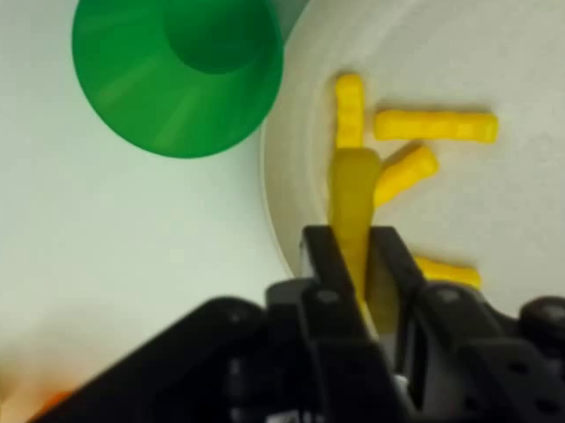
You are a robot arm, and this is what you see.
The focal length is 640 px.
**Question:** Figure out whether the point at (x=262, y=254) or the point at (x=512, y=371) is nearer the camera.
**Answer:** The point at (x=512, y=371)

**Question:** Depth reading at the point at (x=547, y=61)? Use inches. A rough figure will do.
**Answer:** 11 in

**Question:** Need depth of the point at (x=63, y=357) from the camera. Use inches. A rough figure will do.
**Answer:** 15 in

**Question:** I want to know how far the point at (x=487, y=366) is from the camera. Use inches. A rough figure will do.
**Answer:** 4 in

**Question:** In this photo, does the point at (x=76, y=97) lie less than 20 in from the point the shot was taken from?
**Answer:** Yes

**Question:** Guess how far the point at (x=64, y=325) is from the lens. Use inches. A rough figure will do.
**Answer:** 15 in

